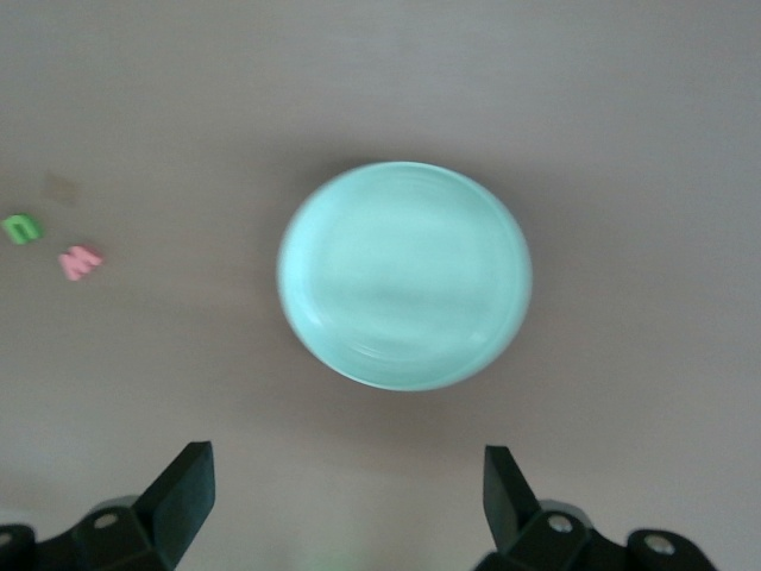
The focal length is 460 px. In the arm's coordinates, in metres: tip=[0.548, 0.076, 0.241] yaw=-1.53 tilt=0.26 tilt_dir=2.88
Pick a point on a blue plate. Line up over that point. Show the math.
Blue plate: at (406, 264)
Where the gripper would land: (389, 258)
Gap right in the picture ≈ 0.014 m
Gap up in the picture ≈ -0.006 m
Picture right, in the arm's axes = (cos(yaw), sin(yaw)) = (cos(-1.53), sin(-1.53)) = (0.041, -0.999)
Picture up, in the arm's axes = (-sin(yaw), cos(yaw)) = (0.999, 0.041)
Move = gap right * picture right + gap up * picture up = 0.014 * (0.041, -0.999) + (-0.006) * (0.999, 0.041) = (-0.005, -0.014) m
Goal = tip + move = (0.548, 0.076) + (-0.005, -0.014) = (0.543, 0.062) m
Distance to move = sqrt((-0.005)^2 + (-0.014)^2) = 0.015 m
Lined up to begin with (within 0.02 m)? 0.015 < 0.02, so yes
